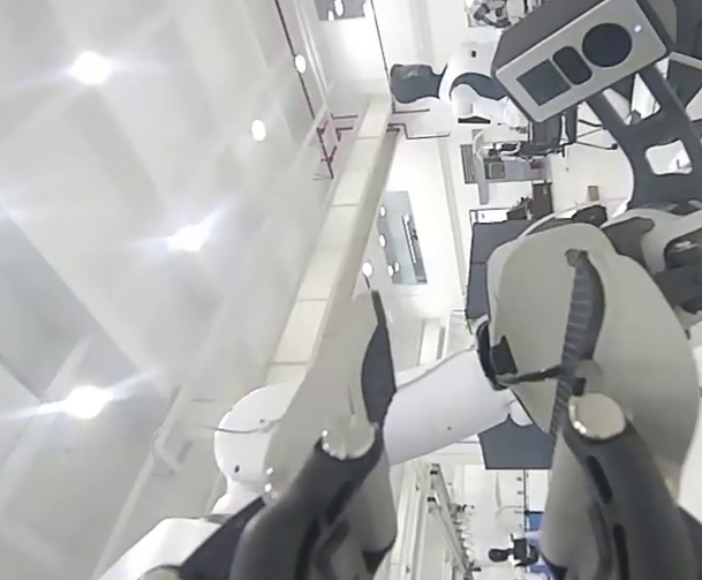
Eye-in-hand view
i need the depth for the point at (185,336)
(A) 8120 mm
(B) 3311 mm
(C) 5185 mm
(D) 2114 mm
C
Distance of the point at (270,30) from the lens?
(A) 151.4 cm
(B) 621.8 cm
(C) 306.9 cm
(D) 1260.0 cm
B
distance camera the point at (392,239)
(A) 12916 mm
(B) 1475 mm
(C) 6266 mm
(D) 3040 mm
C
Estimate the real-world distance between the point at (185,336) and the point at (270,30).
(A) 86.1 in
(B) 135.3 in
B
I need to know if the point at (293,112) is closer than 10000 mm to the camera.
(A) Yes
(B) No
A
